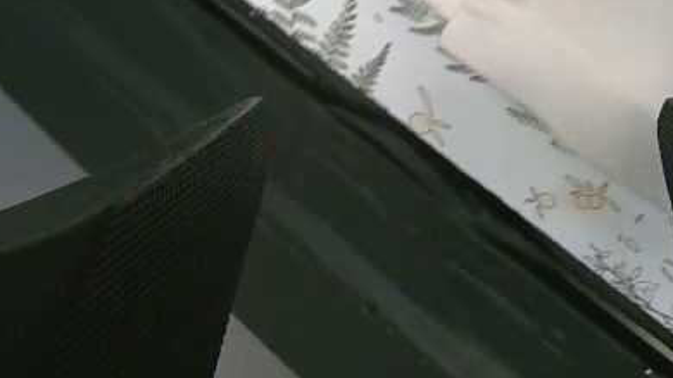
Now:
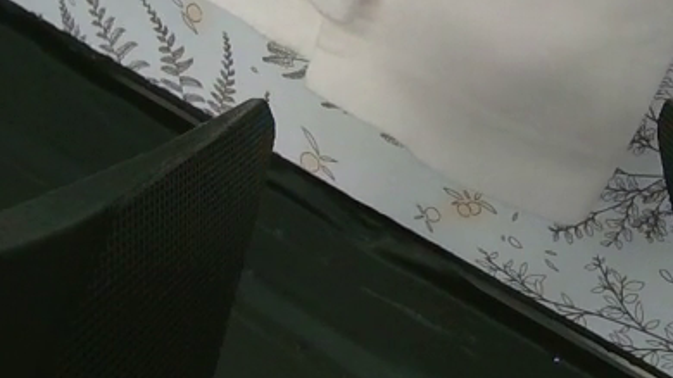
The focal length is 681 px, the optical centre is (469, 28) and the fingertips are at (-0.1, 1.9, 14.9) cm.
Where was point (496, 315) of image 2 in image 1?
[590, 315]
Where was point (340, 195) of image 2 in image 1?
[444, 164]
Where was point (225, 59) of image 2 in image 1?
[347, 2]
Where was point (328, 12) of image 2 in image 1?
out of view
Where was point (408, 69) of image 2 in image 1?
[564, 47]
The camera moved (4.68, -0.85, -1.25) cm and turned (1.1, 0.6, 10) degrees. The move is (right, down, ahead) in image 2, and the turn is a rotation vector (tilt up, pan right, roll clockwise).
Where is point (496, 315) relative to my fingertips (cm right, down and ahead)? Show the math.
In image 1: (590, 315)
Lens distortion: small
With the camera's turn undone = (590, 315) rotated by (-1.1, -0.6, -10) degrees = (633, 305)
Disparity in x = 633 - 496 = 137 px
Pixels from centre = 633 - 469 = 164 px
Depth = (focal length * move right - pixels from centre * move ahead) / disparity = (681 * 4.68 - 164 * (-1.25)) / 137 = (3187.08 - (-205)) / 137 = 3392.08 / 137 = 24.8 cm
Right of the camera = (x - centre x) * depth / focal length = (496 - 469) * 24.8 / 681 = 1.0 cm
Down from the camera = (y - centre y) * depth / focal length = (315 - 28) * 24.8 / 681 = 10.5 cm
From the fingertips = (right, down, depth) - fingertips = (1.0, 10.5, 24.8) - (-0.1, 1.9, 14.9) = (1.1, 8.6, 9.9) cm
Would the fingertips close on that exact spot? no
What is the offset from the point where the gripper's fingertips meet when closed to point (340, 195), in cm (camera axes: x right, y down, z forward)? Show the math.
In image 1: (444, 164)
Lens distortion: small
With the camera's turn undone = (444, 164) rotated by (-1.1, -0.6, -10) degrees = (462, 181)
Disparity in x = 462 - 340 = 122 px
Pixels from centre = 462 - 469 = -7 px
Depth = (focal length * move right - pixels from centre * move ahead) / disparity = (681 * 4.68 - (-7) * (-1.25)) / 122 = (3187.08 - 8.75) / 122 = 3178.33 / 122 = 26.1 cm
Right of the camera = (x - centre x) * depth / focal length = (340 - 469) * 26.1 / 681 = -4.9 cm
Down from the camera = (y - centre y) * depth / focal length = (195 - 28) * 26.1 / 681 = 6.4 cm
From the fingertips = (right, down, depth) - fingertips = (-4.9, 6.4, 26.1) - (-0.1, 1.9, 14.9) = (-4.8, 4.5, 11.2) cm
Would the fingertips close on that exact spot? no
